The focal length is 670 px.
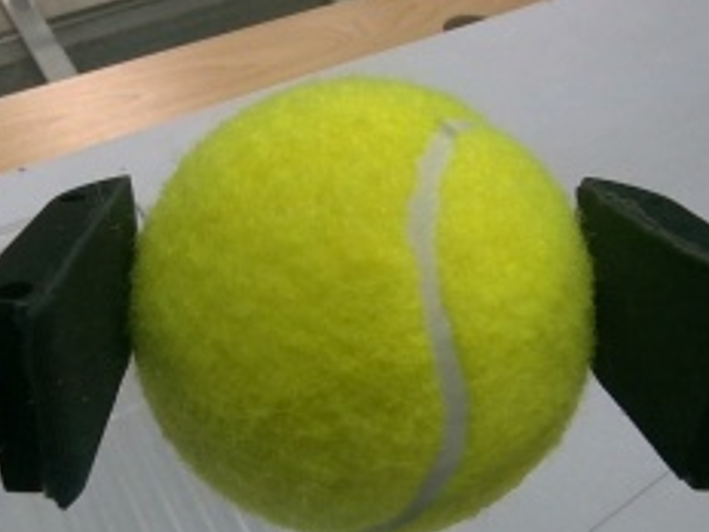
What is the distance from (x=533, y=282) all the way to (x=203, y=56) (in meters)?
0.44

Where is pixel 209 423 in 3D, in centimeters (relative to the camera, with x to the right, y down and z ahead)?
(-2.0, 2.1, 8.9)

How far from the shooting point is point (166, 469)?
242mm

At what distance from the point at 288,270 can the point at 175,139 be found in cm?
31.4

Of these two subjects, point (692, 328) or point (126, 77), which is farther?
point (126, 77)

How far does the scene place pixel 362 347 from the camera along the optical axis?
0.265ft

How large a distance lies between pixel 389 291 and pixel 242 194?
0.94 inches

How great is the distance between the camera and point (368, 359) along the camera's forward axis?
8.1 cm

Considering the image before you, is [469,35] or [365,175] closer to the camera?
[365,175]

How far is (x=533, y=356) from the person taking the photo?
3.44 inches

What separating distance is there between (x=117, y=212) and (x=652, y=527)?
9.34 inches

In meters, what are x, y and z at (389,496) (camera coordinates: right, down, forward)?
(0.005, 0.030, 0.087)

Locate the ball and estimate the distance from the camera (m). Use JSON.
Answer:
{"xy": [362, 310], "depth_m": 0.081}

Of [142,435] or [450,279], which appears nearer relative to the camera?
[450,279]

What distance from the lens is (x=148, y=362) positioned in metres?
0.10

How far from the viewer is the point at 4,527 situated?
0.727 feet

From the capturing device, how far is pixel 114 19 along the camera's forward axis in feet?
5.87

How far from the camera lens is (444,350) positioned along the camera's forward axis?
8.2 cm
